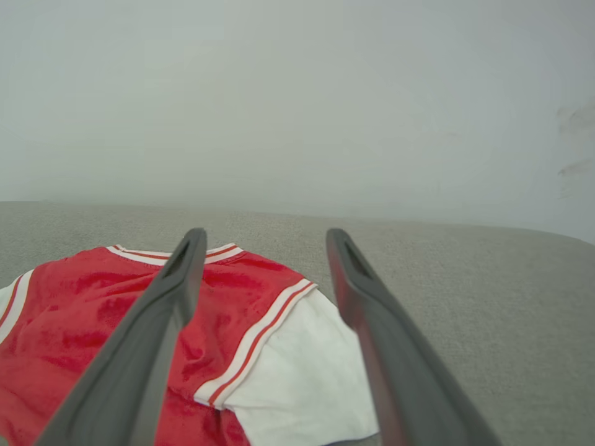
* **depth to the garment near (83, 310):** 24 cm.
* **true distance the garment near (83, 310) to pixel (25, 319):** 7 cm.
* **pixel (563, 360) depth value:** 26 cm.
* **pixel (127, 52) depth estimate:** 48 cm.
* **pixel (75, 62) camera range:** 50 cm.
* **lens-to-pixel (367, 231) distance:** 42 cm.
